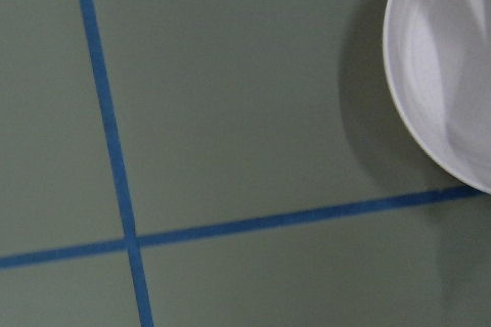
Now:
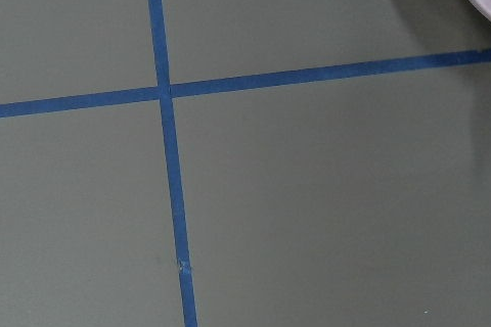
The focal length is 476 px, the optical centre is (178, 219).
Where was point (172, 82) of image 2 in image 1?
[138, 233]
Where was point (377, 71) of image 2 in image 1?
[341, 213]
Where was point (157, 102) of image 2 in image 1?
[124, 253]
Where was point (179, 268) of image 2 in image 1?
out of view
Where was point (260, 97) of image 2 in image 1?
[226, 244]
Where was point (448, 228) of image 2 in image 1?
out of view
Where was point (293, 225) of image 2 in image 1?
out of view
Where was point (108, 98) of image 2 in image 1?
[76, 251]
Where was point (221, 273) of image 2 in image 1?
out of view
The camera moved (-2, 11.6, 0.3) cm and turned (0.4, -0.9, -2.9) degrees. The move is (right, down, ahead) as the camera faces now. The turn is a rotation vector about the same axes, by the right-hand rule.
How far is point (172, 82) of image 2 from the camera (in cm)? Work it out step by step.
Match in image 1: (138, 233)
Lens distortion: small
With the camera's turn undone = (138, 233) rotated by (-0.4, 0.9, 2.9) degrees = (145, 234)
Parallax in y = 234 − 82 = 152 px
Pixels from centre = 234 − 219 = 15 px
Depth = (focal length × move down − pixels from centre × move ahead) / parallax = (476 × 11.6 − 15 × 0.3) / 152 = (5521.6 − 4.5) / 152 = 5517.1 / 152 = 36.3 cm
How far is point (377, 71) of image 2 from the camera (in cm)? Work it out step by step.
Match in image 1: (341, 213)
Lens distortion: small
With the camera's turn undone = (341, 213) rotated by (-0.4, 0.9, 2.9) degrees = (349, 225)
Parallax in y = 225 − 71 = 154 px
Pixels from centre = 225 − 219 = 6 px
Depth = (focal length × move down − pixels from centre × move ahead) / parallax = (476 × 11.6 − 6 × 0.3) / 154 = (5521.6 − 1.8) / 154 = 5519.8 / 154 = 35.8 cm
